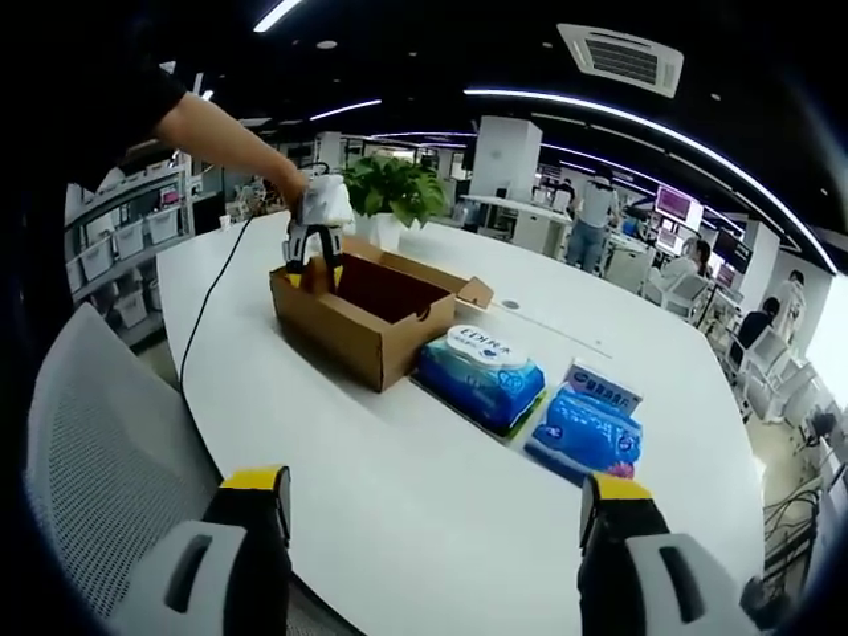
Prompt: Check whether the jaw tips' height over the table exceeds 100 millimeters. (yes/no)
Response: Yes

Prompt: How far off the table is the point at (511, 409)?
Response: Relative to the table, the height of the point at (511, 409) is 41 millimeters.

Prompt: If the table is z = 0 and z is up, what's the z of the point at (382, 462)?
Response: The point at (382, 462) is 0 millimeters above the table.

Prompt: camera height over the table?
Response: The camera is 258 millimeters above the table.

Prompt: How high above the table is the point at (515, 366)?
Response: The point at (515, 366) is 67 millimeters above the table.

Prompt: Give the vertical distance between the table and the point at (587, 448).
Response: Measured up from the table, the point at (587, 448) is at 43 millimeters.

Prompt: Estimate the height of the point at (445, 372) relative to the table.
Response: Measured up from the table, the point at (445, 372) is at 34 millimeters.

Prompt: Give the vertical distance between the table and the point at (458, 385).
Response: The point at (458, 385) is 29 millimeters above the table.

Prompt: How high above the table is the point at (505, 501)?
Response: Relative to the table, the height of the point at (505, 501) is 0 millimeters.

